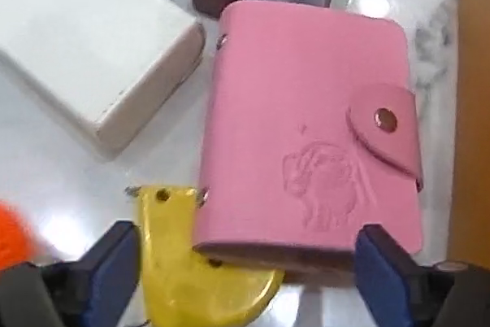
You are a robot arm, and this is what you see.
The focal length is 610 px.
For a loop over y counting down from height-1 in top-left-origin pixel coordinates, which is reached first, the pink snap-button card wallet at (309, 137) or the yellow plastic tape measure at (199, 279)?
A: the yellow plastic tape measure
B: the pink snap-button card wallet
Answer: A: the yellow plastic tape measure
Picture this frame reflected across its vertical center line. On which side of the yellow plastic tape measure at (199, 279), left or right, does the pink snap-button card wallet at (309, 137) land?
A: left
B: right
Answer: A: left
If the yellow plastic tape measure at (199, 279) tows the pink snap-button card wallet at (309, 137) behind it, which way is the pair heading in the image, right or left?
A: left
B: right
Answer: A: left
